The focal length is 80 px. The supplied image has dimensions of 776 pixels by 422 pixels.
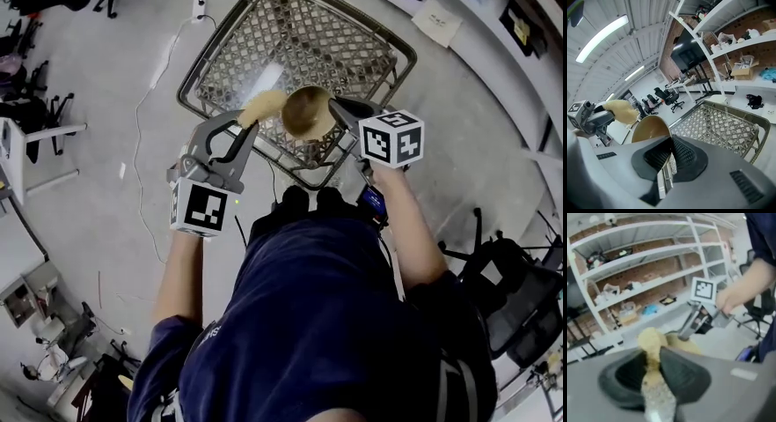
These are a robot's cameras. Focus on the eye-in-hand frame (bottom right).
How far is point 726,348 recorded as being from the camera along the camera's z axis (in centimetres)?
109.9

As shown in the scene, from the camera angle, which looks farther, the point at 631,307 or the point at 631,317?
the point at 631,307

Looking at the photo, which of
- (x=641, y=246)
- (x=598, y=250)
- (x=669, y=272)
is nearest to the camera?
(x=598, y=250)

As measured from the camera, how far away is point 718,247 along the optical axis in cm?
166.2

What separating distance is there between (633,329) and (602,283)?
1.05m

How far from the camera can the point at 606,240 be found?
62.3cm

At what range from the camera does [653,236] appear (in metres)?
1.11

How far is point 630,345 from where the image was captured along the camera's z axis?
1.37m

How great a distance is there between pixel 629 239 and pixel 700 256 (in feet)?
4.08

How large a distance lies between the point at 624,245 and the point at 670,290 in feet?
4.24

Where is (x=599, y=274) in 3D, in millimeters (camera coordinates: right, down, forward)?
(-931, -547, 769)

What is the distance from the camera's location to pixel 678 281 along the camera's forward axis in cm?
188.9

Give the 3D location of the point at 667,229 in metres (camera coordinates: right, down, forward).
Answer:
(0.025, -1.473, 1.005)

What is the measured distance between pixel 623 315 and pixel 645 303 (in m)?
0.66

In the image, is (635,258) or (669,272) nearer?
(635,258)

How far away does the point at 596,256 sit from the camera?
57.2 centimetres

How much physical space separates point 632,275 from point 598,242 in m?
0.79

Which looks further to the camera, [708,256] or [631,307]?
[708,256]

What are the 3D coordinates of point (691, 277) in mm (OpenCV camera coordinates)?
(524, -958, 1974)

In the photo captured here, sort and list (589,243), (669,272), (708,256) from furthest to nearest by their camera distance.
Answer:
(708,256)
(669,272)
(589,243)

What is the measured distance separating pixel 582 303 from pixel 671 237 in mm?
2098

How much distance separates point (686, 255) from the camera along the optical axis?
5.751 feet

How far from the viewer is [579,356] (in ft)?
3.61
